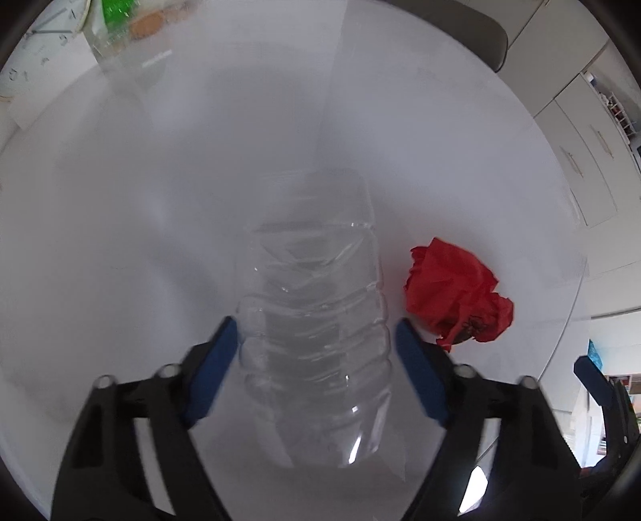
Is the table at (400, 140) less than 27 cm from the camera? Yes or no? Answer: Yes
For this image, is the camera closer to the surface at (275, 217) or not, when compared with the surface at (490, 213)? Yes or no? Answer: Yes
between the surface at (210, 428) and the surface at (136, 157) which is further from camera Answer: surface at (136, 157)
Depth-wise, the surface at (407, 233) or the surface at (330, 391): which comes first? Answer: surface at (330, 391)
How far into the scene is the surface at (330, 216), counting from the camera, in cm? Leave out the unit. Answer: 14.3
